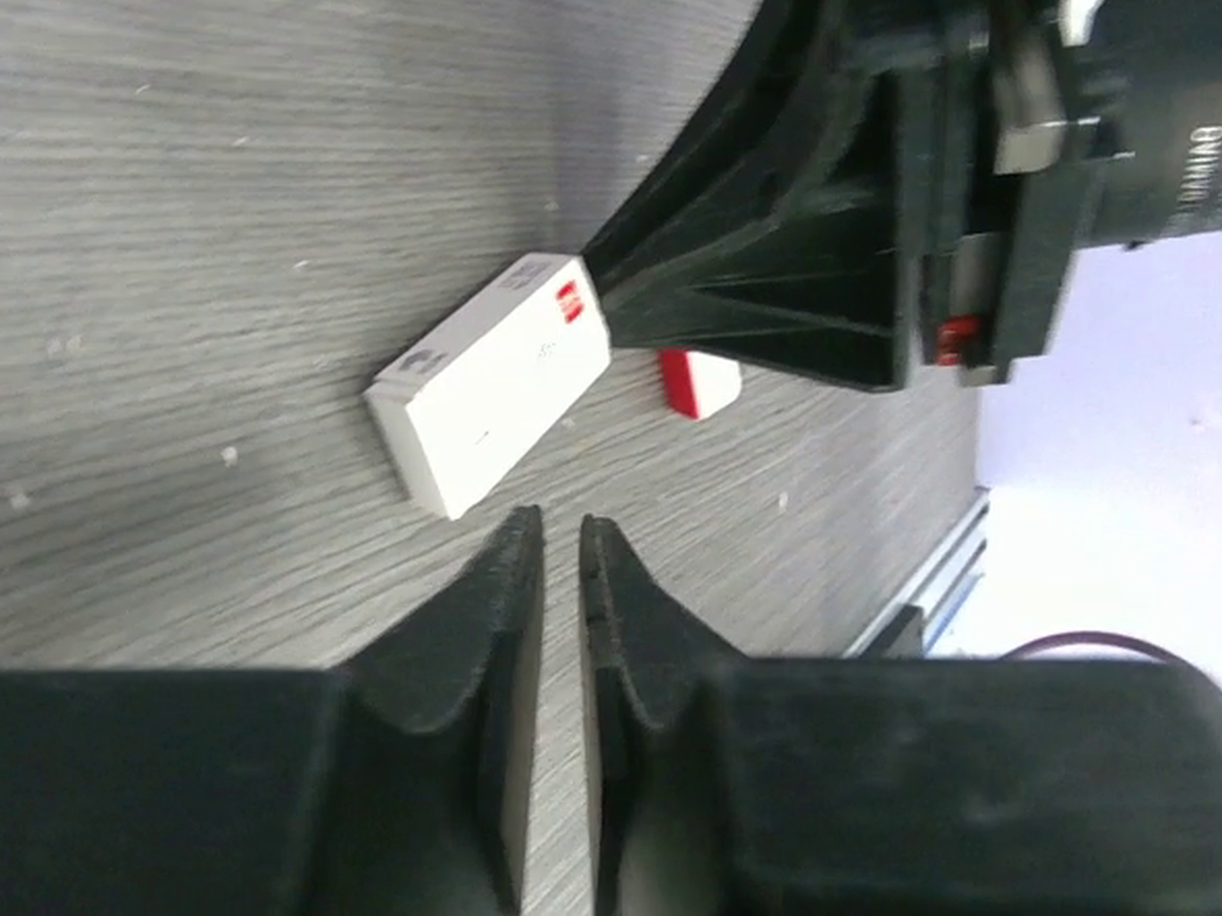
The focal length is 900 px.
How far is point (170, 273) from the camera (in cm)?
14.3
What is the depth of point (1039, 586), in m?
0.688
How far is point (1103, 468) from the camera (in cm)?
63.9
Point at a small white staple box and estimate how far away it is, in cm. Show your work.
Location: (466, 400)
Opposite edges: (448, 319), (542, 434)
Apparent size = sqrt((542 - 448)**2 + (434 - 319)**2) = 149 px
Physical size ~ 3.3 cm
Distance from the camera = focal length * physical size / apparent size = 900 * 3.3 / 149 = 19.9 cm
